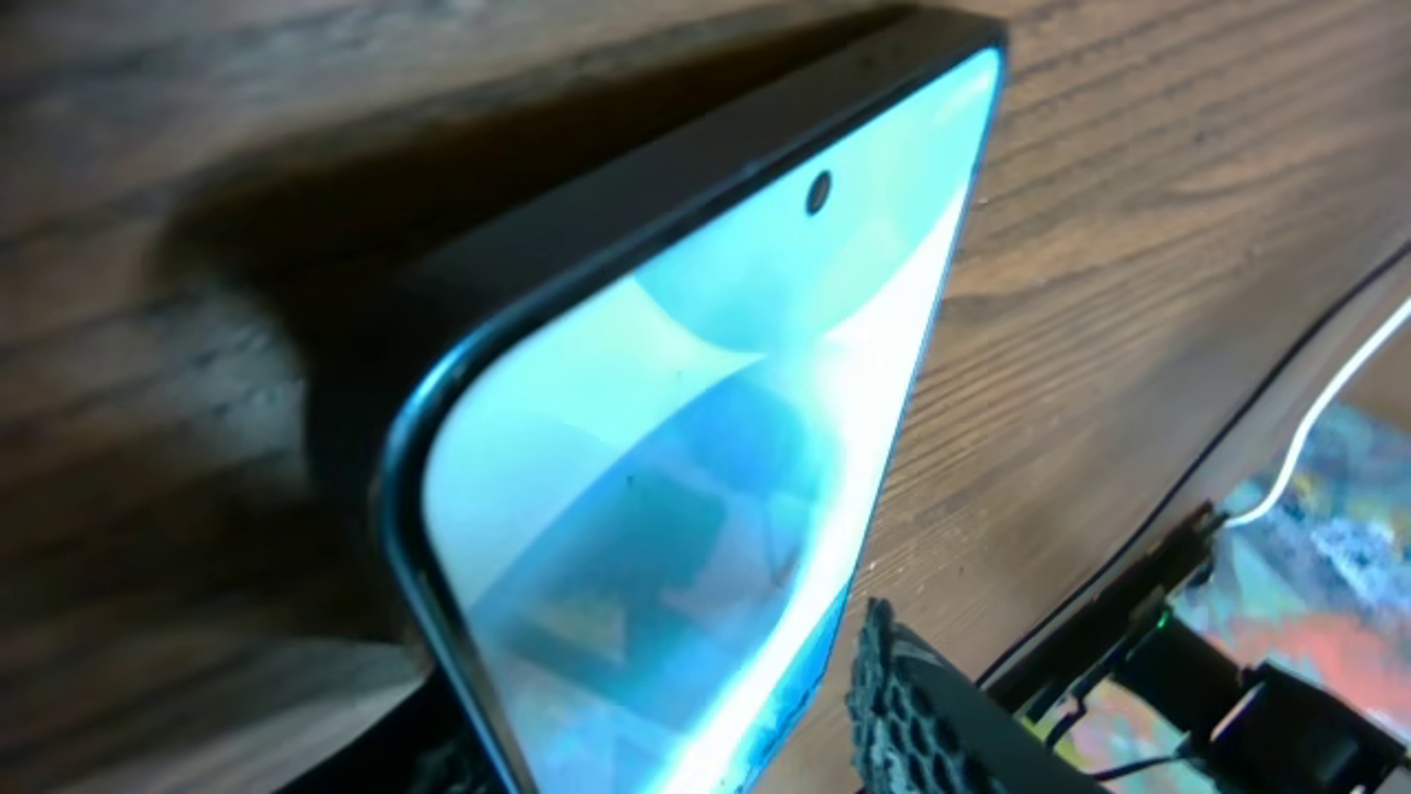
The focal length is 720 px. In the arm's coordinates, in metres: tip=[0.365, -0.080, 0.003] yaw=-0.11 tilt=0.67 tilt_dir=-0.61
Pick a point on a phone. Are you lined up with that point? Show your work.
Phone: pixel (620, 398)
Spot straight below the gripper: (700, 651)
Error right in the picture ≈ -0.008 m
Error up in the picture ≈ 0.052 m
Picture right, in the arm's axes = (cos(yaw), sin(yaw)) = (cos(-0.11), sin(-0.11)) = (0.994, -0.110)
Picture up, in the arm's axes = (-sin(yaw), cos(yaw)) = (0.110, 0.994)
Move = error right × picture right + error up × picture up = -0.008 × (0.994, -0.110) + 0.052 × (0.110, 0.994) = (-0.002, 0.053) m
Target = tip + move = (0.365, -0.080) + (-0.002, 0.053) = (0.363, -0.027) m
Distance to move = √((-0.002)² + 0.053²) = 0.053 m
Lined up (within 0.02 m)? 0.053 ≥ 0.02, so no
